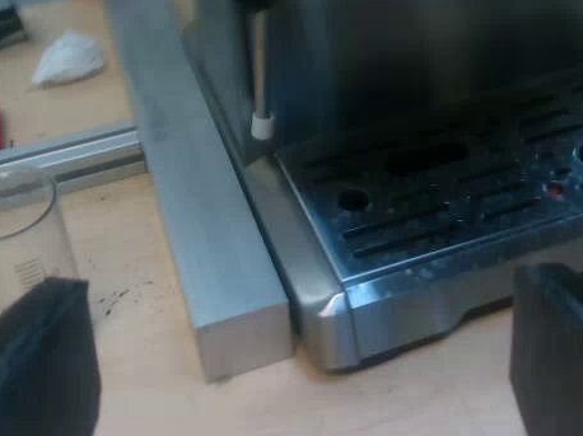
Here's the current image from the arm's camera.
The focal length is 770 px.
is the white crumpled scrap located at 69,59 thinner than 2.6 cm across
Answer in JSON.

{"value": false}

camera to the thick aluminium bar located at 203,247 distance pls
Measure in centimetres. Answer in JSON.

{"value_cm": 43.6}

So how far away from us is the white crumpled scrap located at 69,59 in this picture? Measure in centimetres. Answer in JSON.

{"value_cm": 64.3}

